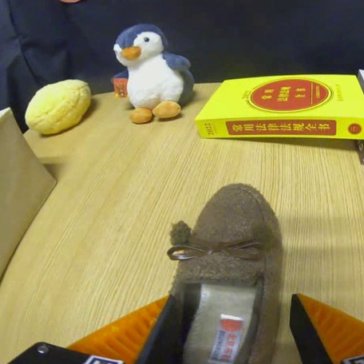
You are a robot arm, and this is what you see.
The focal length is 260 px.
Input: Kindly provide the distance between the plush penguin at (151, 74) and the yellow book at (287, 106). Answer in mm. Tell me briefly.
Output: Somewhere around 261 mm.
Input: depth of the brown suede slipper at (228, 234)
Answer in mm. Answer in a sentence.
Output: Its depth is about 204 mm.
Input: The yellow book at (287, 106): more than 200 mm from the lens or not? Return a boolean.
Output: true
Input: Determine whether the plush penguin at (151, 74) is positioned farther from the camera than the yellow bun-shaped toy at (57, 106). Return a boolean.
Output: false
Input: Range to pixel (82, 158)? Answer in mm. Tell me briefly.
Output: Roughly 482 mm.
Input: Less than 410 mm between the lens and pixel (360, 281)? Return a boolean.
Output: true
